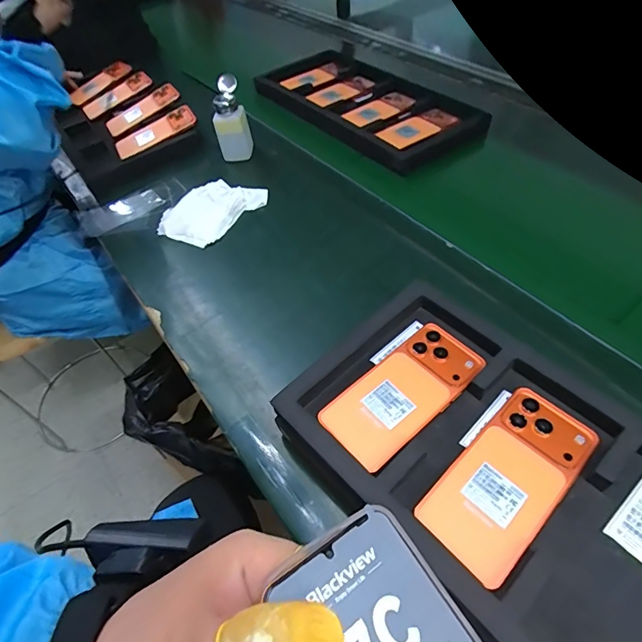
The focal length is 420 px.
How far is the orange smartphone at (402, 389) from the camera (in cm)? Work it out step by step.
Edge pixels: (342, 446), (457, 339)
True size across the line of sight ≈ 15.0 cm
Size in pixels = √((457 − 342)² + (446 − 339)²) = 157 px
Distance from the camera = focal length × true size / size in pixels = 420 × 15.0 / 157 = 40.1 cm
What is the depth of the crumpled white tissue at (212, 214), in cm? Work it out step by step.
Edge pixels: (158, 234), (267, 190)
True size across the line of sight ≈ 19.3 cm
Size in pixels = √((267 − 158)² + (234 − 190)²) = 118 px
Distance from the camera = focal length × true size / size in pixels = 420 × 19.3 / 118 = 68.7 cm
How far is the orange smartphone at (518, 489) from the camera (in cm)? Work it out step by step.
Edge pixels: (556, 405), (452, 554)
True size across the line of sight ≈ 15.0 cm
Size in pixels = √((556 − 452)² + (554 − 405)²) = 182 px
Distance from the camera = focal length × true size / size in pixels = 420 × 15.0 / 182 = 34.6 cm
